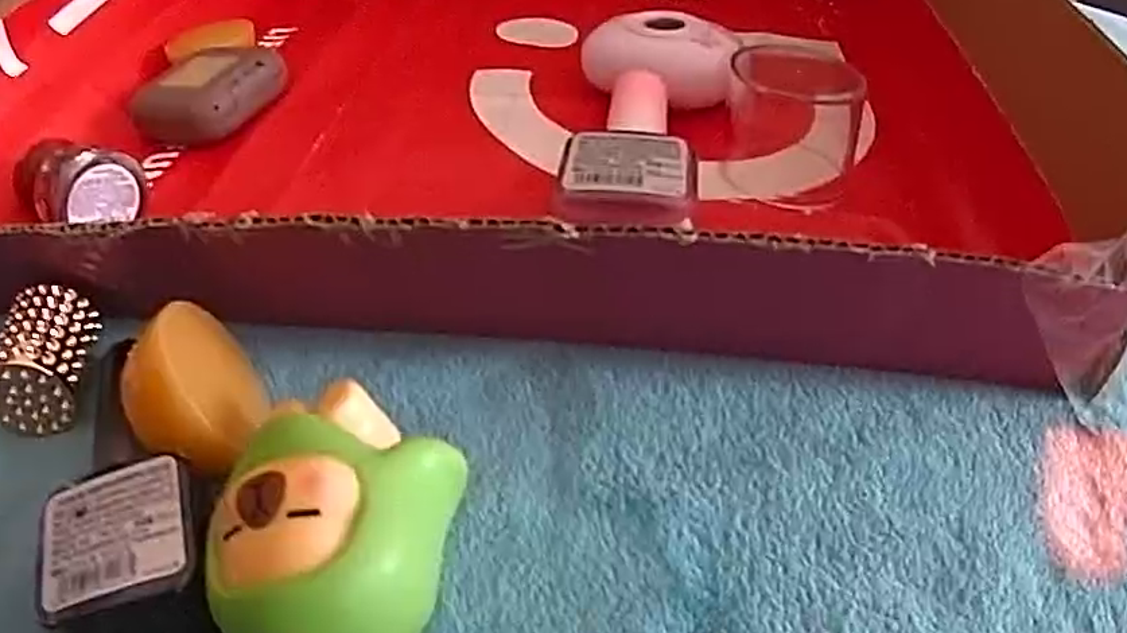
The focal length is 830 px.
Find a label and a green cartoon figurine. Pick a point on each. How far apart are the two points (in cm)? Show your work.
Label: pixel (113, 531), depth ≈ 13.8 cm
Green cartoon figurine: pixel (330, 524), depth ≈ 11.9 cm
Gap across the image ≈ 4.4 cm
Depth gap = 13.8 − 11.9 = 1.9 cm
Straight-line distance = √(gap across the image² + depth gap²) = √(4.4² + 1.9²) = 4.8 cm
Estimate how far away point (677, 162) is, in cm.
19.0
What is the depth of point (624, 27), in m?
0.242
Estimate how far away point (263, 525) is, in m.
0.121
